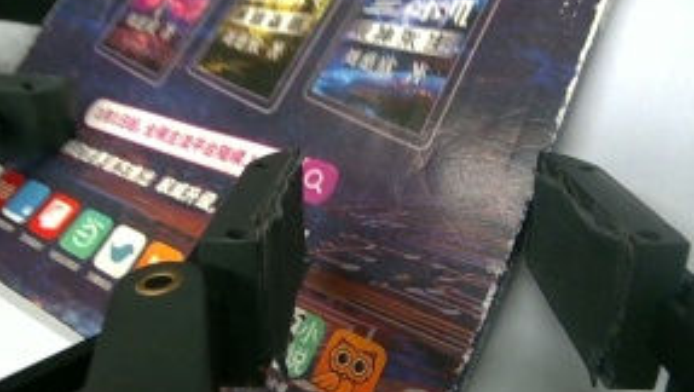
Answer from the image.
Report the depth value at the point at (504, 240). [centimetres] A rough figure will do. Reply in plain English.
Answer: The camera is separated from the point at (504, 240) by 9 centimetres.
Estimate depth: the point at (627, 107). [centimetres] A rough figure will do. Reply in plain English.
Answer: Relative to the camera, the point at (627, 107) sits at a depth of 11 centimetres.
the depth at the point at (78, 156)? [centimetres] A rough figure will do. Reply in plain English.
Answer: The point at (78, 156) has a depth from the camera of 17 centimetres.
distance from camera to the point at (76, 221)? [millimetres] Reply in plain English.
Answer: Along the camera's viewing axis, the point at (76, 221) is 153 millimetres out.
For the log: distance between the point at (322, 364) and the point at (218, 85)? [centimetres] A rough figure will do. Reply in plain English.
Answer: Taking depth into account, the point at (322, 364) and the point at (218, 85) are 9 centimetres apart.
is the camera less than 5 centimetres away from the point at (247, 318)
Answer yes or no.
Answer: No
